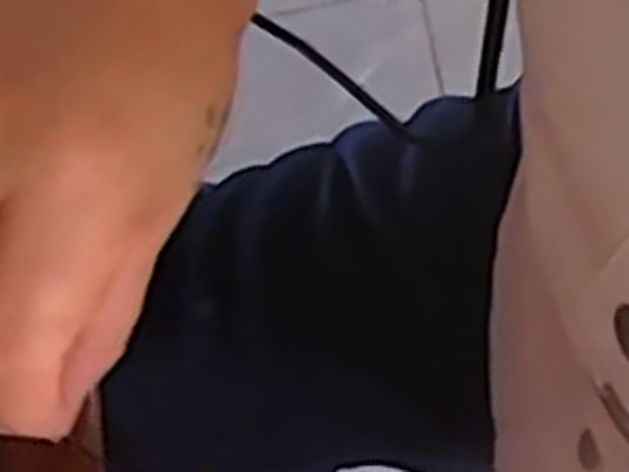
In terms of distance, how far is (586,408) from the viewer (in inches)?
14.74

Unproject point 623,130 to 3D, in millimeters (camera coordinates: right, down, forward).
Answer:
(62, -21, 251)

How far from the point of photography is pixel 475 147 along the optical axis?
24.00 inches

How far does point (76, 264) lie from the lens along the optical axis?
257 millimetres

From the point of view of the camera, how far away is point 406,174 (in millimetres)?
599

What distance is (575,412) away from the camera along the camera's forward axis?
38.5 cm

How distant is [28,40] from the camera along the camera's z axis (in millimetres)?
272

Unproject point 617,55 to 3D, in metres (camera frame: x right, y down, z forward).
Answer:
(0.061, -0.036, 0.252)

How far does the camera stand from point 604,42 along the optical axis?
10.05 inches

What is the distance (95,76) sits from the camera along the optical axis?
266 mm

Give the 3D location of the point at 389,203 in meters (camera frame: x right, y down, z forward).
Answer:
(0.036, -0.015, 0.601)

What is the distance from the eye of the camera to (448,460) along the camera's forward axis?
26.19 inches
